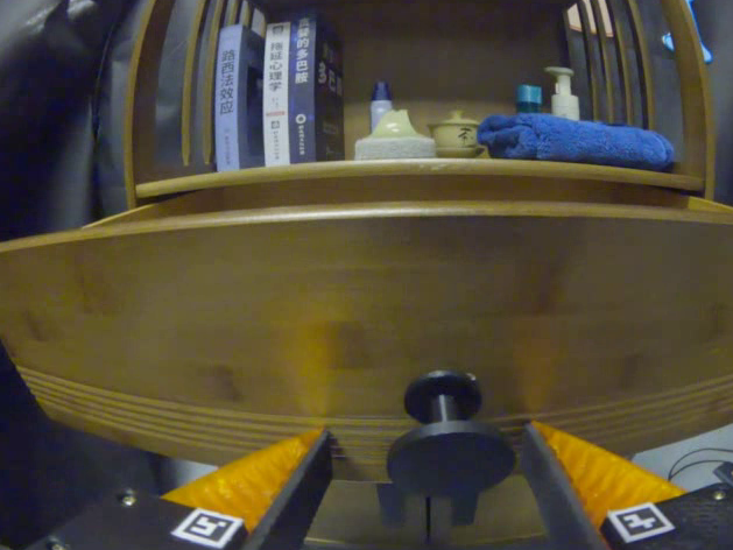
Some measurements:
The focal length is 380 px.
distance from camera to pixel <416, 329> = 4.9 inches
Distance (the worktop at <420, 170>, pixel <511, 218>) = 7.4 inches
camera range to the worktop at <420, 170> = 11.2 inches
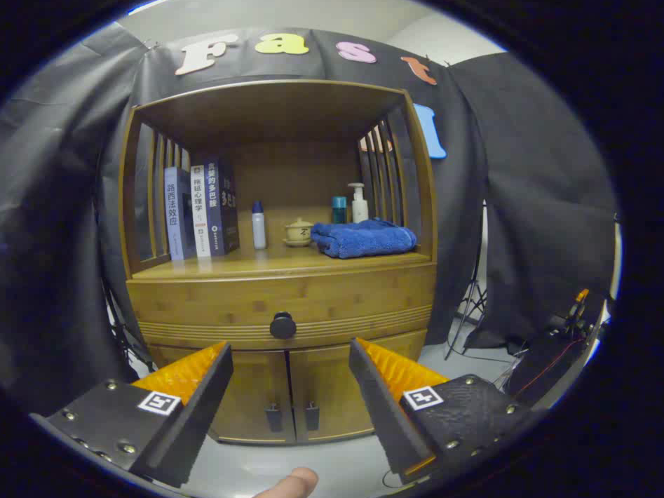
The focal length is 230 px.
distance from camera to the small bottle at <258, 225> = 21.9 inches
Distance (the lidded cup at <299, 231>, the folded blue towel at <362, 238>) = 8.7 inches
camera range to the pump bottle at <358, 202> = 24.9 inches
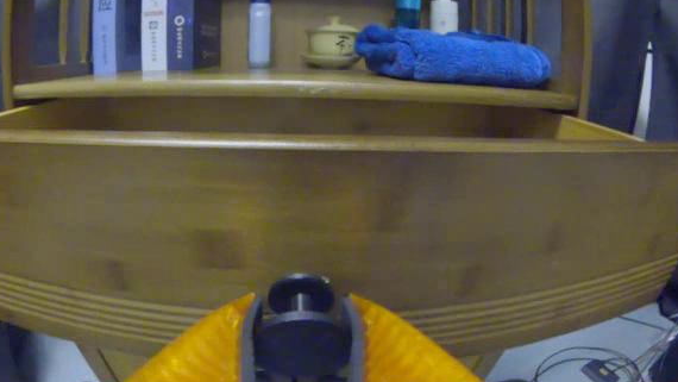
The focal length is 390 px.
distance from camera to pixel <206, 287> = 6.3 inches
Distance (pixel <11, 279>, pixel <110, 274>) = 2.9 inches
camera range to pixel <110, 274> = 6.1 inches
